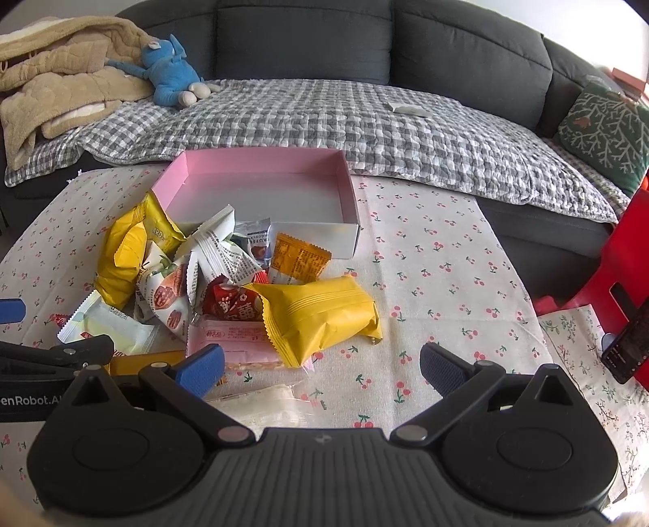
Prompt: Which sits in front relative to the camera, the spot at (400, 363) or the spot at (402, 304)?
[a] the spot at (402, 304)
[b] the spot at (400, 363)
Response: [b]

Prompt: Which sits in front relative to the camera, the spot at (387, 352) or the spot at (508, 197)?
[a] the spot at (387, 352)
[b] the spot at (508, 197)
Response: [a]

Prompt: Which sits in front relative to the camera, the spot at (335, 161) or the spot at (498, 96)?
[a] the spot at (498, 96)
[b] the spot at (335, 161)
Response: [b]

Prompt: What's the camera depth reading for the spot at (87, 336)?
[a] 818 mm
[b] 104 mm
[c] 207 mm
[d] 412 mm
Response: [c]

